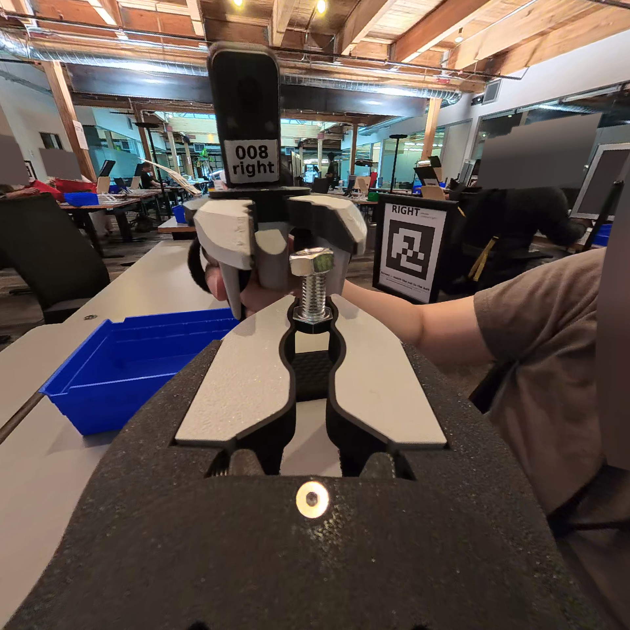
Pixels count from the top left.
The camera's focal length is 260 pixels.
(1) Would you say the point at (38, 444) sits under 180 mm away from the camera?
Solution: No.
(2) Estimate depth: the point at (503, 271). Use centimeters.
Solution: ~154.0 cm.
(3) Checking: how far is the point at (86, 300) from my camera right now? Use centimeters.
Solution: ~106.3 cm.
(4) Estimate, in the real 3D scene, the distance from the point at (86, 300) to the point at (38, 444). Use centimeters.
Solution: ~88.0 cm.
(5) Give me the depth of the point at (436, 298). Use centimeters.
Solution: ~76.2 cm.
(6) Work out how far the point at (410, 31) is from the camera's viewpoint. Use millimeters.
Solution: ~4516 mm.
